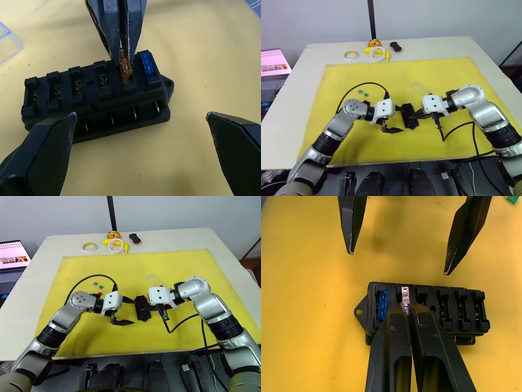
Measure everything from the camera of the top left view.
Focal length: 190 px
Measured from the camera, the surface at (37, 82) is 0.132 m away.
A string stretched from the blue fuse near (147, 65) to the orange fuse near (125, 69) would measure 0.015 m.
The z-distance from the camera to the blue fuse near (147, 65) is 0.124 m.
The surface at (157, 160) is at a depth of 0.119 m.
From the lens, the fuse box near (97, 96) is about 0.120 m away.
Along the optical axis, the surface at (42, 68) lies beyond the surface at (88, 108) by 0.051 m.
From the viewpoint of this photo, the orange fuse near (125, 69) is 0.118 m away.
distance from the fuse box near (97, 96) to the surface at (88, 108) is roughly 0.009 m
